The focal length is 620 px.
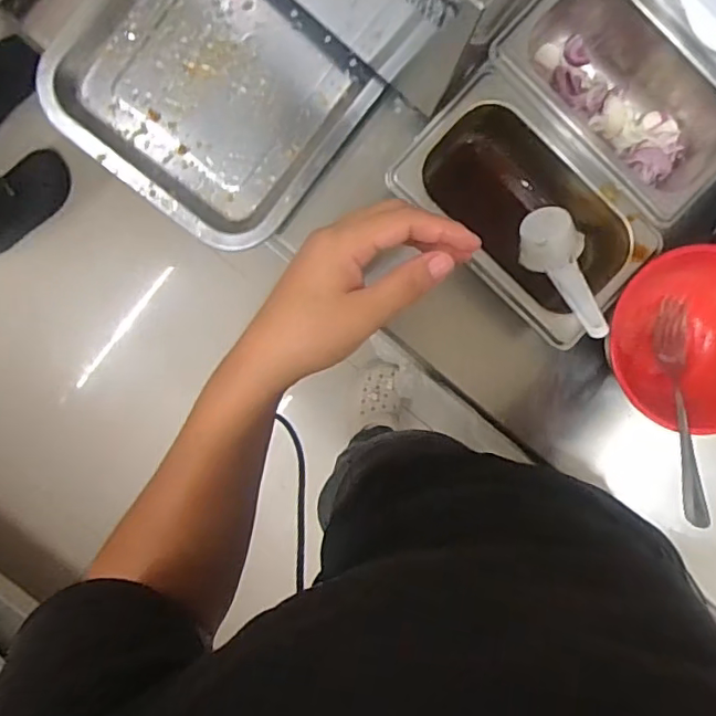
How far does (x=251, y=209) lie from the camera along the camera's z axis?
0.472 m

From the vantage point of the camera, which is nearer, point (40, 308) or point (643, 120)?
point (643, 120)

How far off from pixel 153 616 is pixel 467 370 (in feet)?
1.759

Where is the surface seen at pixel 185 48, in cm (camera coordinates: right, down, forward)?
(-12.9, -23.1, 46.0)

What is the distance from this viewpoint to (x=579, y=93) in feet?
1.469

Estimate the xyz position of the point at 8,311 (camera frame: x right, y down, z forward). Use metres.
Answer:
(-0.764, -0.103, 1.349)

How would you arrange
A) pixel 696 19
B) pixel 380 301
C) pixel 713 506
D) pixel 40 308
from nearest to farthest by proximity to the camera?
pixel 380 301 < pixel 696 19 < pixel 713 506 < pixel 40 308

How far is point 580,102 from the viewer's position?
0.446 meters

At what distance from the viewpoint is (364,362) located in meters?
1.197

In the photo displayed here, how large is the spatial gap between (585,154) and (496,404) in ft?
1.443

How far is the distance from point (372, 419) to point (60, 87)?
859 millimetres

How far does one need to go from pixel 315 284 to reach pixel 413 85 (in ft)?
0.817

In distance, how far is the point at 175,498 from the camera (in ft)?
1.146

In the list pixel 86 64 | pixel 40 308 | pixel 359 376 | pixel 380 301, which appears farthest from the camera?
pixel 40 308

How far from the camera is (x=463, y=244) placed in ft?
1.062

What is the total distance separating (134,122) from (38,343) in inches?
45.04

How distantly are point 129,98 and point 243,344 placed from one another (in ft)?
0.825

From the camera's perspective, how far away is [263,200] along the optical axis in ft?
1.541

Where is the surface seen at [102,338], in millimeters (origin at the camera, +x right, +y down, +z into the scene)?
(-654, -49, 1580)

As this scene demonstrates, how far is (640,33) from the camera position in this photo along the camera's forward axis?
0.450 m

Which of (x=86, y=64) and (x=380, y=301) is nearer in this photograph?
(x=380, y=301)

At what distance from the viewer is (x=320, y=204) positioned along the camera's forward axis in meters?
0.480

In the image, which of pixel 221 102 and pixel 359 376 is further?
pixel 359 376
